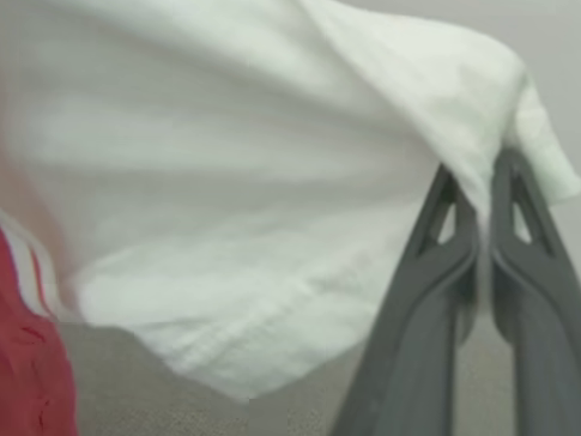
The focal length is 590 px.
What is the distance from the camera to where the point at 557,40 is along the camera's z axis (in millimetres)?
498

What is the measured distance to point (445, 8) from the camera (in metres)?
0.536

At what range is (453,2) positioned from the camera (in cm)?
52.9

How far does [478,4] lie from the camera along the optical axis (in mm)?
517
